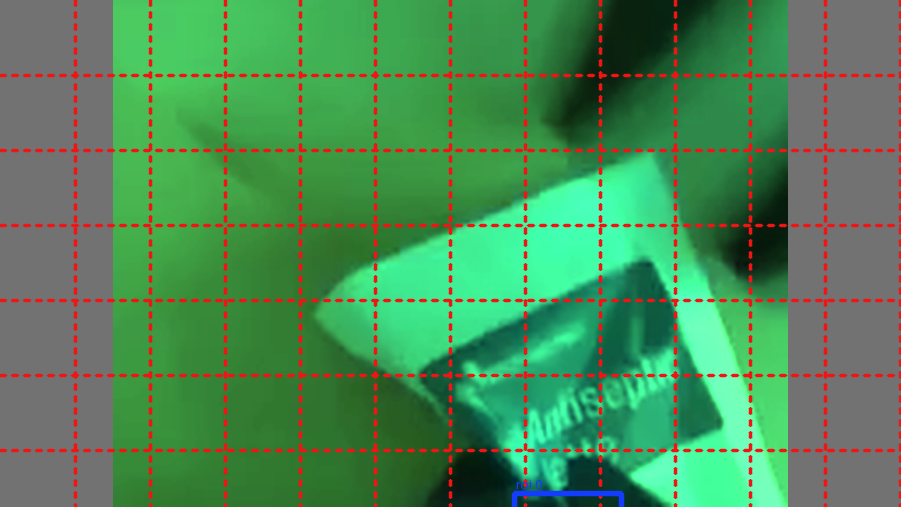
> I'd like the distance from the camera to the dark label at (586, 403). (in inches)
about 4.1 in
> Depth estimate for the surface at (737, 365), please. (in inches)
about 4.9 in
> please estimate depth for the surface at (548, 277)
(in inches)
about 4.2 in
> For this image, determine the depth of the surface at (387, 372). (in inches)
about 4.1 in
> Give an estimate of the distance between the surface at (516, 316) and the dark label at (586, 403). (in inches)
about 0.4 in
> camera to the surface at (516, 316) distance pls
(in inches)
about 4.1 in
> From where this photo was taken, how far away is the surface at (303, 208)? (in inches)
about 4.2 in
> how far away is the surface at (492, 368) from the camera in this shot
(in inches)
about 4.0 in
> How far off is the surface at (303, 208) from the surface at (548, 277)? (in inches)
about 0.9 in
